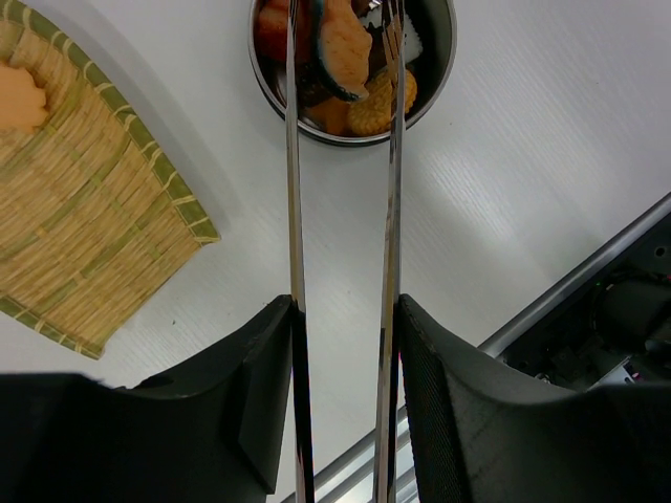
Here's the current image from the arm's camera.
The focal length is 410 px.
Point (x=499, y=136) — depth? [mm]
306 mm.
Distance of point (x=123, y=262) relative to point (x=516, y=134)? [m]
0.299 m.
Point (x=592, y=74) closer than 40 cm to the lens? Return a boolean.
True
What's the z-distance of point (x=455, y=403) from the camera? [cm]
6.9 cm.
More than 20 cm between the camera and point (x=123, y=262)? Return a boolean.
True
